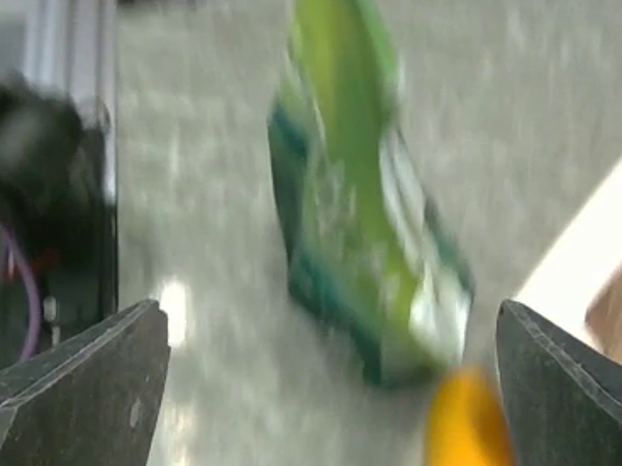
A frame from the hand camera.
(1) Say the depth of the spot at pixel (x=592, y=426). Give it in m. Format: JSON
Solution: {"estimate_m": 0.086}
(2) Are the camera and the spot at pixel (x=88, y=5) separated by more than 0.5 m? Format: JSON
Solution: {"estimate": true}
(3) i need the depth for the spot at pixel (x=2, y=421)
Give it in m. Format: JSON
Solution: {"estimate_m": 0.085}
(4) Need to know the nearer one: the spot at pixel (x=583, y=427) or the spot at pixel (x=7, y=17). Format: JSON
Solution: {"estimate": "spot at pixel (x=583, y=427)"}
